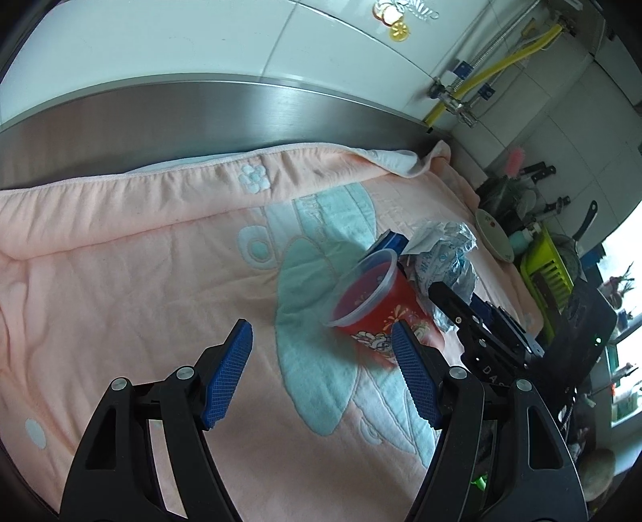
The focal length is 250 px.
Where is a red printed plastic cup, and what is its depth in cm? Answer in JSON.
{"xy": [373, 296], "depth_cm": 18.8}
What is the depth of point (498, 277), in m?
0.494
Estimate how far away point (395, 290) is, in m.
0.192
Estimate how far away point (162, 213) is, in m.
0.195
